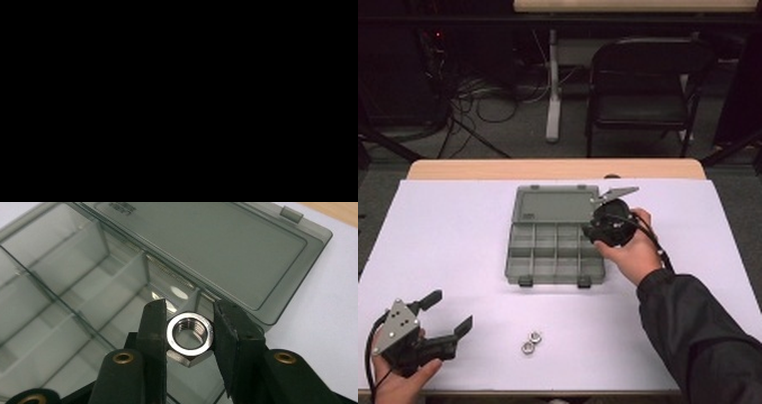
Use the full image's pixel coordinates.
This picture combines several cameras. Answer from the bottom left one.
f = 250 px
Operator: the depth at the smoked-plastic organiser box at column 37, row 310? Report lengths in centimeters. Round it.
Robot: about 19 cm
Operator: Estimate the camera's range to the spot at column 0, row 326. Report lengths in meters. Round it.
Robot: about 0.17 m
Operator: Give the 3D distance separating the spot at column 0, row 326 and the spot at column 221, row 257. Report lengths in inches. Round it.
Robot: about 7 in
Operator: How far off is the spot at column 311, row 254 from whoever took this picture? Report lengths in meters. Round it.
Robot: about 0.22 m
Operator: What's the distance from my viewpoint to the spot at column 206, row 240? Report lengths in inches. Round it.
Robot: about 9 in
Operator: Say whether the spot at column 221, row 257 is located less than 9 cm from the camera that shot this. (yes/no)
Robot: no
